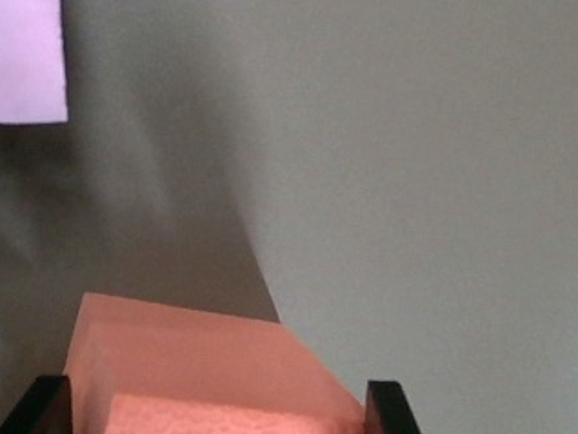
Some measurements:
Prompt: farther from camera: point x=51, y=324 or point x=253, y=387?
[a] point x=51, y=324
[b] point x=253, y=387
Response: a

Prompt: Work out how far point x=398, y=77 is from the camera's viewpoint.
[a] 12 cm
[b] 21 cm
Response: b

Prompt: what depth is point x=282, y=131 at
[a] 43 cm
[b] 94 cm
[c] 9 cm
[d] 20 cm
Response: d

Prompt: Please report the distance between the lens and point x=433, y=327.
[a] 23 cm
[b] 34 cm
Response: a

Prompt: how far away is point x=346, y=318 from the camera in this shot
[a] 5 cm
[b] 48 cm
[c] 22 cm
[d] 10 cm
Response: c

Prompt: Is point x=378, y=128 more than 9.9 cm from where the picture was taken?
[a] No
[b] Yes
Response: b

